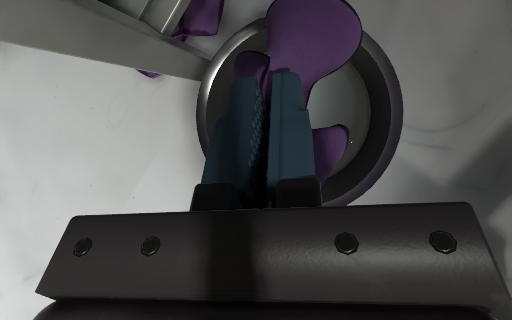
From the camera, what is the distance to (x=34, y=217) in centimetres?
46.7

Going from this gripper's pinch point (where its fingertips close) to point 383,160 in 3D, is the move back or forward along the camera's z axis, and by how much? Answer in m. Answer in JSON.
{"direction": "forward", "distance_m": 0.136}

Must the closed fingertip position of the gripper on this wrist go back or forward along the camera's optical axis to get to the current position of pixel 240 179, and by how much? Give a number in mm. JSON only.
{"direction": "back", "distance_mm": 44}

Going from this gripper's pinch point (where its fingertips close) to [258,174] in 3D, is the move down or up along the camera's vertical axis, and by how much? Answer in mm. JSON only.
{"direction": "down", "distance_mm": 26}

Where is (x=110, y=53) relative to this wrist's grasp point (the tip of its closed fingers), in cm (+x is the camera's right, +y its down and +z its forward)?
(-8.7, -3.8, 3.8)

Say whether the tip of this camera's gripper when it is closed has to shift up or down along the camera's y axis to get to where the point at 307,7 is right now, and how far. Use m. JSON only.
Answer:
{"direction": "up", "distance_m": 0.061}

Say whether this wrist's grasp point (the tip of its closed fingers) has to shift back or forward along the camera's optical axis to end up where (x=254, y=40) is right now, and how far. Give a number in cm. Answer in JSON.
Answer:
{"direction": "forward", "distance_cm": 15.4}

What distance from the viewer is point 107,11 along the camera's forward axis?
16.1 cm

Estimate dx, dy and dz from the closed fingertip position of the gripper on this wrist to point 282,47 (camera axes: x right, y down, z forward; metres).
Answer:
(0.005, -0.028, 0.002)

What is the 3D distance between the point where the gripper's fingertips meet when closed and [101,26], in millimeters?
96

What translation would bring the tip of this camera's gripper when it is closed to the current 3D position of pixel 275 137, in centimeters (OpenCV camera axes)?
(-0.1, 1.4, -3.6)

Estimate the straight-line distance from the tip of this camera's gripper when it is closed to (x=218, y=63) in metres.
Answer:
0.165

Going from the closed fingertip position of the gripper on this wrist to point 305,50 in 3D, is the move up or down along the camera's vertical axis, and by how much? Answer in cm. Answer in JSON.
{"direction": "up", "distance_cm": 2.9}

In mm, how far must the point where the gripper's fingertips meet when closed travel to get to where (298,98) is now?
28

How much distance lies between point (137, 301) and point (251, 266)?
0.026 metres

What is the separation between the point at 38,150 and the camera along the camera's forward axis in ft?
1.456

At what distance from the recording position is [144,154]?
0.415m

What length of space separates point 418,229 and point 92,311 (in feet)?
0.224

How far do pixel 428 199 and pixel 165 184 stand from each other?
33.7 centimetres

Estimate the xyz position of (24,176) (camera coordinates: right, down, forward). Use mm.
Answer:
(-350, 25, 456)
